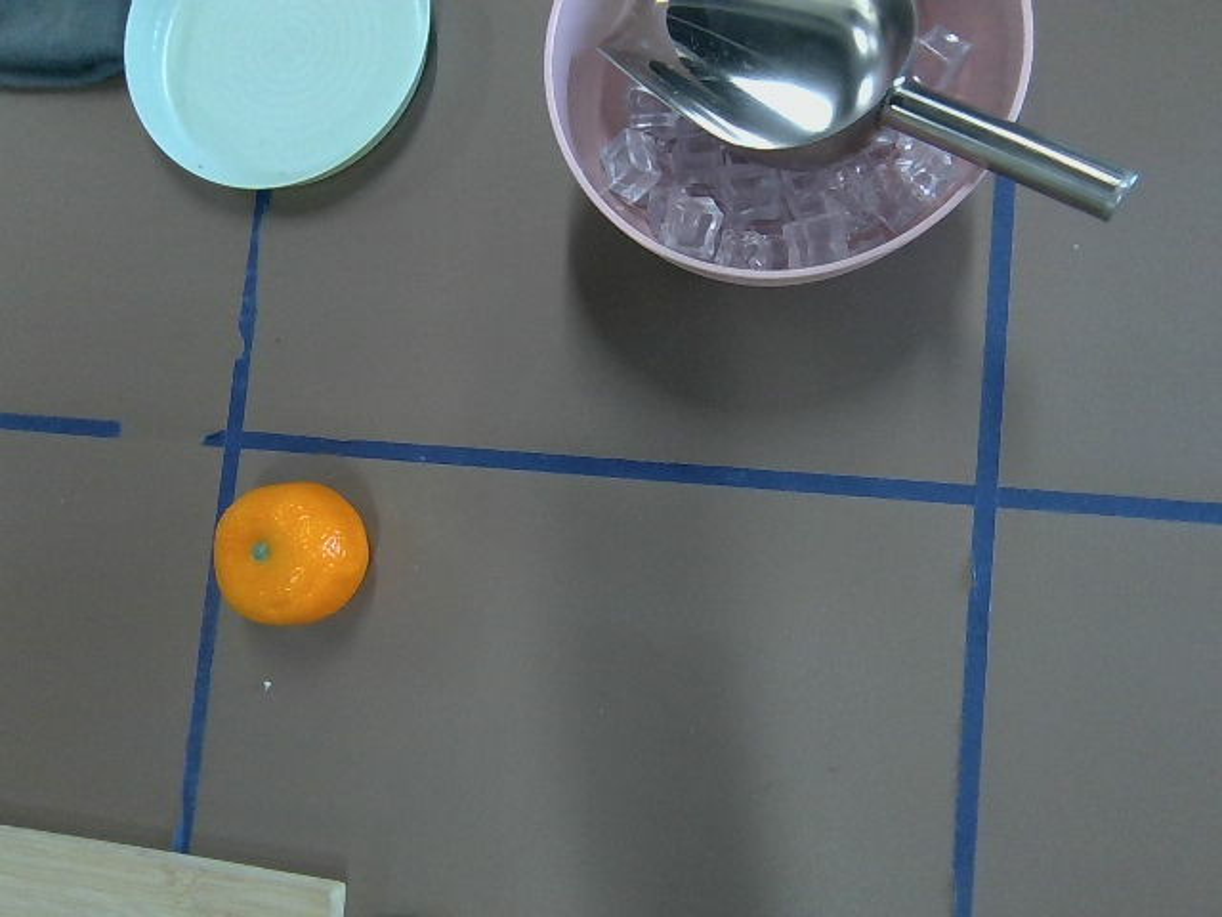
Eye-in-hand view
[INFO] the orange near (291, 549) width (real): 7.3 centimeters
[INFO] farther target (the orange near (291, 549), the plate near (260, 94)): the plate
